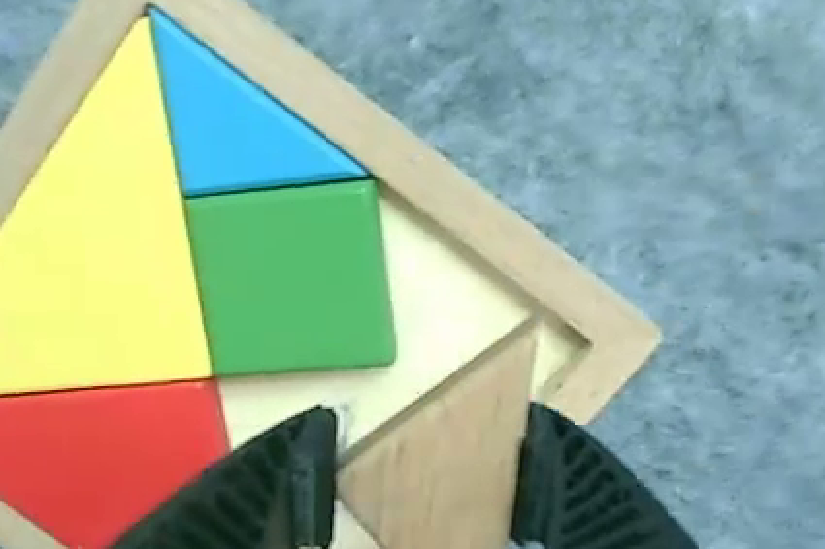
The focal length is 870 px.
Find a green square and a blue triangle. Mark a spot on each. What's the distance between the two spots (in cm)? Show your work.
Green square: at (292, 274), depth ≈ 16.5 cm
Blue triangle: at (239, 142), depth ≈ 16.0 cm
Gap across the image ≈ 2.6 cm
Depth gap = 16.5 - 16.0 = 0.5 cm
Distance = √(gap across the image² + depth gap²) = √(2.6² + 0.5²) = 2.6 cm
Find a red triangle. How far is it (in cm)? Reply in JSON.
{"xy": [84, 462], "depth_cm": 17.8}
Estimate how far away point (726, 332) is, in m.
0.168
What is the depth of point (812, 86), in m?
0.156
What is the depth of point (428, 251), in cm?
16.5
